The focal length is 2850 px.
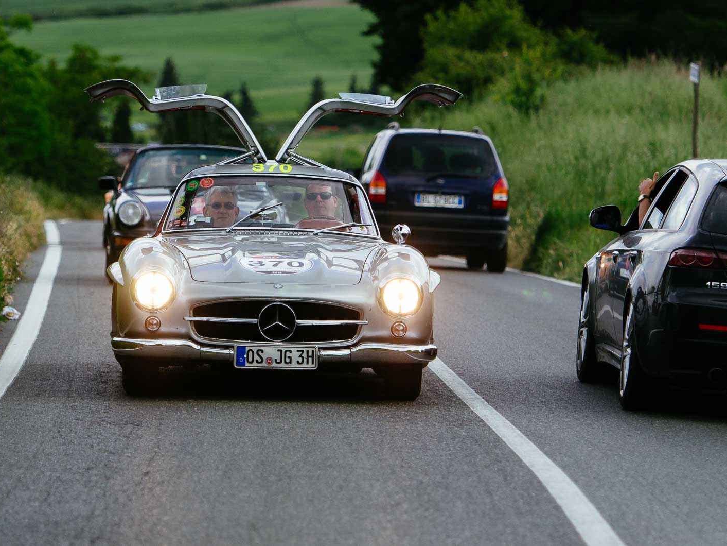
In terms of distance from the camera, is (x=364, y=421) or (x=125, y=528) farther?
(x=364, y=421)

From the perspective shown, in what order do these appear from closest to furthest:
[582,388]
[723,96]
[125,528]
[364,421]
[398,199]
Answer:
[125,528], [364,421], [582,388], [398,199], [723,96]

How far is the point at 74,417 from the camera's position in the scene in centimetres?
1512

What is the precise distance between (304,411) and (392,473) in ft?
10.6

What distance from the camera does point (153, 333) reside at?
16.0 m

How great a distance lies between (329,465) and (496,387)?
5387 mm

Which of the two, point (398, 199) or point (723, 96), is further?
point (723, 96)

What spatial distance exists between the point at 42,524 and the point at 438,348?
11.8 meters

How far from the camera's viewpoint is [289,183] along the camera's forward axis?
19.1 metres

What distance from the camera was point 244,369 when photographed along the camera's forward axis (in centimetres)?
1582

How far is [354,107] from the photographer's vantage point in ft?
69.7

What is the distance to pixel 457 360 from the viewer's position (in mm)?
20668

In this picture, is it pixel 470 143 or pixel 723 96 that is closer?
pixel 470 143

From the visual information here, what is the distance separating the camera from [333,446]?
13.8 m

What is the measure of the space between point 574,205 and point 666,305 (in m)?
30.5

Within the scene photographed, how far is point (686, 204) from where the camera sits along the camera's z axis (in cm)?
1660

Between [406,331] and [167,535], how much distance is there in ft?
19.7

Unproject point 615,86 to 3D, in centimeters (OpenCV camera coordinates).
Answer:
(647, -478, 7315)

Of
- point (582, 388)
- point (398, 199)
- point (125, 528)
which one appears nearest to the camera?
point (125, 528)

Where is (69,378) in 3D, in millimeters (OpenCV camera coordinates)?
(-1860, 665, 17996)

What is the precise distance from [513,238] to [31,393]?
1156 inches

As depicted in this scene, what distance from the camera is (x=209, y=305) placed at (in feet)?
52.6

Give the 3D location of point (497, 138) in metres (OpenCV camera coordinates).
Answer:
(3.30, -3.32, 70.23)
